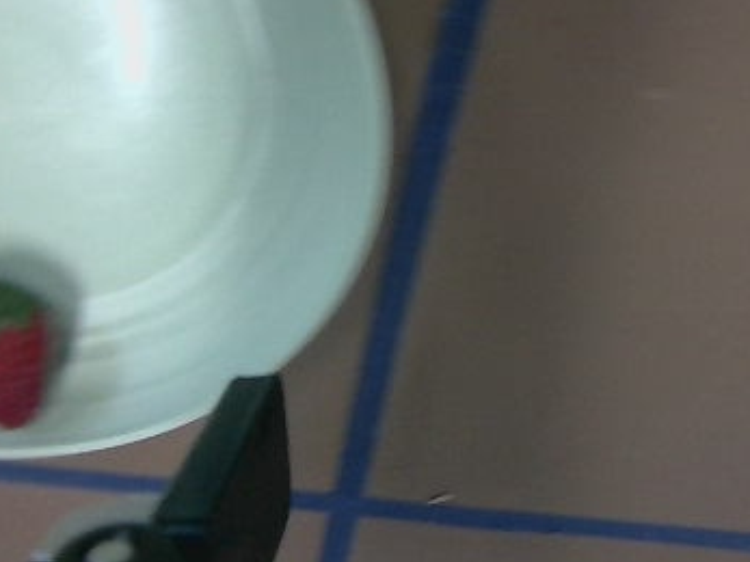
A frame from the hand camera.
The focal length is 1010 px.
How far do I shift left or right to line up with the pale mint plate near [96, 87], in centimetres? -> Probably 9.9 centimetres to the left.
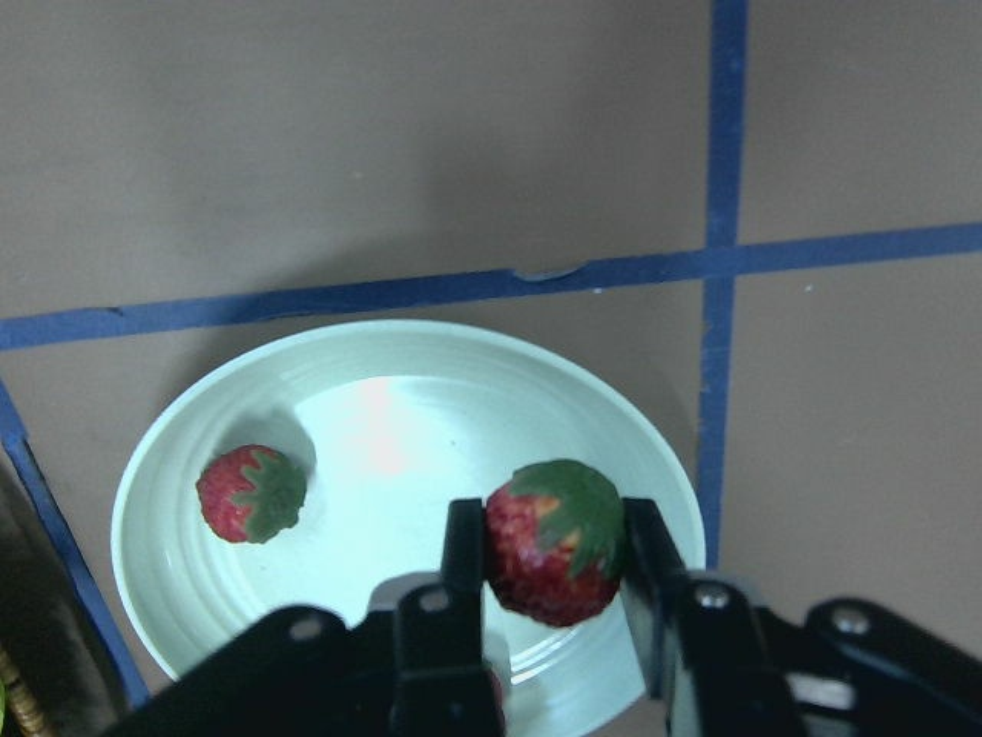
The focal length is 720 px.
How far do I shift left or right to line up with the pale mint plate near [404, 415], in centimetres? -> Probably 4.5 centimetres to the left.
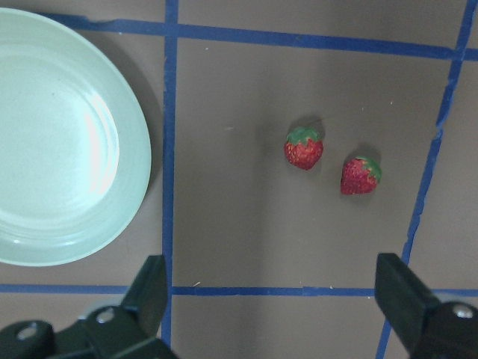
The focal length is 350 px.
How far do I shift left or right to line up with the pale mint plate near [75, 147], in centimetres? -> Probably 15.3 centimetres to the left.
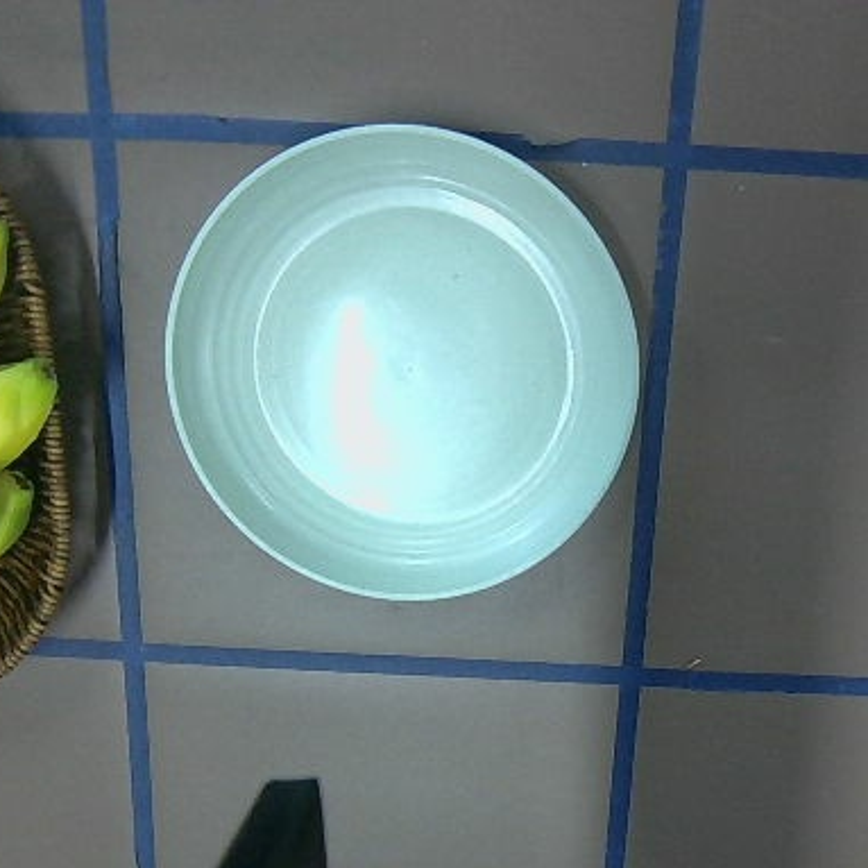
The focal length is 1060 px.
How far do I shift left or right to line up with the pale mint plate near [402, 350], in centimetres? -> Probably 8.8 centimetres to the left.
